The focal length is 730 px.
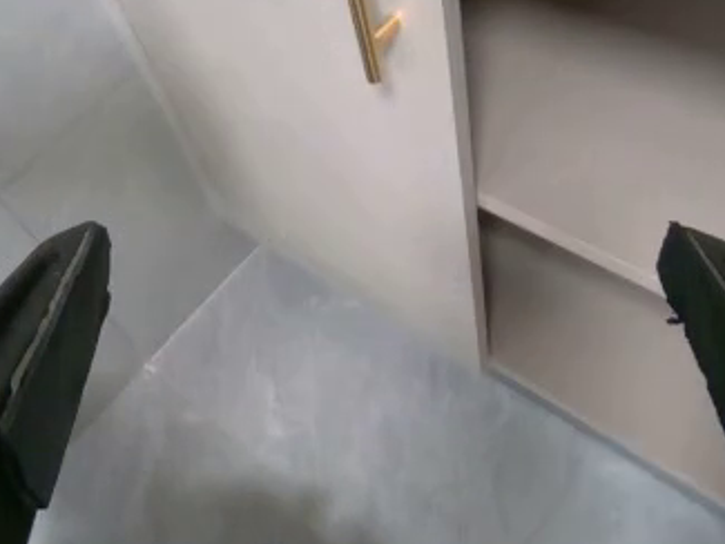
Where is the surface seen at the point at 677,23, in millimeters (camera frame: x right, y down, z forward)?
(297, -235, 687)

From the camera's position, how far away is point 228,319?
41.91 inches

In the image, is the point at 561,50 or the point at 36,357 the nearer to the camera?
the point at 36,357

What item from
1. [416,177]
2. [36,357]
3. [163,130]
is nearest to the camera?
[36,357]

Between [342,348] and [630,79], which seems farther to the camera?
[342,348]

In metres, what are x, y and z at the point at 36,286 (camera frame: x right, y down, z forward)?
(-0.044, 0.002, 0.096)

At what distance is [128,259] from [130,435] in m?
0.273

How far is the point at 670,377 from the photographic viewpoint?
779 mm

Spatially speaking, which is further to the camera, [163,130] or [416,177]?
[163,130]

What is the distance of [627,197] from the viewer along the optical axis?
1.936 feet

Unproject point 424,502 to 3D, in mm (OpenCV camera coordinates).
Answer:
(75, 277, 876)

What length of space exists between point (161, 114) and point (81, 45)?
0.438 ft

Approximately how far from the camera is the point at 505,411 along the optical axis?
0.906 m

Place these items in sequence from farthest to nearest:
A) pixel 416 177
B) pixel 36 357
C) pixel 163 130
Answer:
pixel 163 130 → pixel 416 177 → pixel 36 357

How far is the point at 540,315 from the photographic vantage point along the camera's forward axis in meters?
0.849

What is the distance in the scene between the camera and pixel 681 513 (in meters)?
0.805

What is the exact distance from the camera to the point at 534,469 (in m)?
0.864

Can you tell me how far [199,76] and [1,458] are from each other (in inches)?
27.22

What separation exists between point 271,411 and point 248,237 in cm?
25.4

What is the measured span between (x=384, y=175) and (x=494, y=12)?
0.770ft

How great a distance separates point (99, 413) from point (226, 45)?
2.002 feet

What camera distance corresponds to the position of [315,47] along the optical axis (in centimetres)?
54.5

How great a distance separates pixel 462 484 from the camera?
0.875 m
